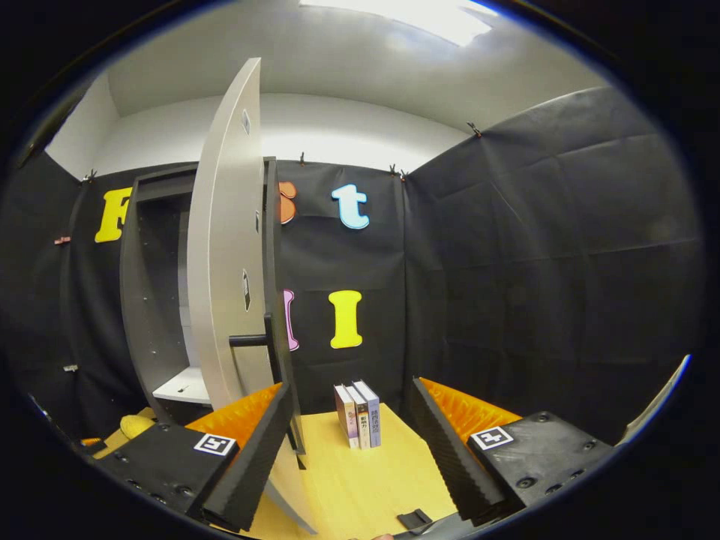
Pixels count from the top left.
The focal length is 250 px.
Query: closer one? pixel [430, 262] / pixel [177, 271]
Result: pixel [177, 271]
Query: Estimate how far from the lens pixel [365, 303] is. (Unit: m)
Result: 1.076
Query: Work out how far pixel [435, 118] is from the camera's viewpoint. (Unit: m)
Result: 1.800
